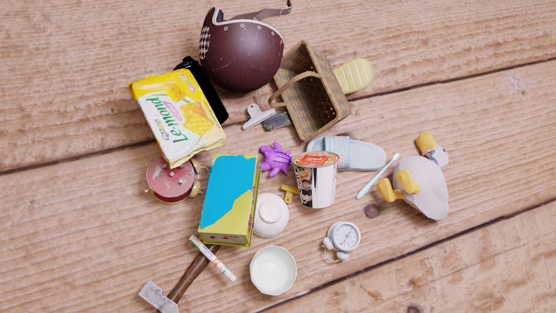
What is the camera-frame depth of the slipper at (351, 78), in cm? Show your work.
Edge pixels: (338, 83), (372, 66)
True size parallel to the image plane ~ 11.4 cm
Size in the image = sqrt((372 - 338)**2 + (83 - 66)**2) = 38 px
Focal length ~ 400 px
Depth = focal length * true size / size in the image = 400 * 11.4 / 38 = 120.0 cm
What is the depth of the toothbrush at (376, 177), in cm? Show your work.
Edge pixels: (399, 154), (356, 199)
True size parallel to the image plane ~ 17.8 cm
Size in the image = sqrt((399 - 356)**2 + (199 - 154)**2) = 62 px
Depth = focal length * true size / size in the image = 400 * 17.8 / 62 = 114.8 cm
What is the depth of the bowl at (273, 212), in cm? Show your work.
Edge pixels: (269, 193), (269, 238)
True size parallel to the image plane ~ 11.5 cm
Size in the image = 238 - 193 = 45 px
Depth = focal length * true size / size in the image = 400 * 11.5 / 45 = 102.2 cm
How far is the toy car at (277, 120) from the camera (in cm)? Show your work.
Edge pixels: (263, 125), (290, 117)
True size parallel to the image plane ~ 8.0 cm
Size in the image = sqrt((290 - 263)**2 + (125 - 117)**2) = 28 px
Depth = focal length * true size / size in the image = 400 * 8.0 / 28 = 114.3 cm
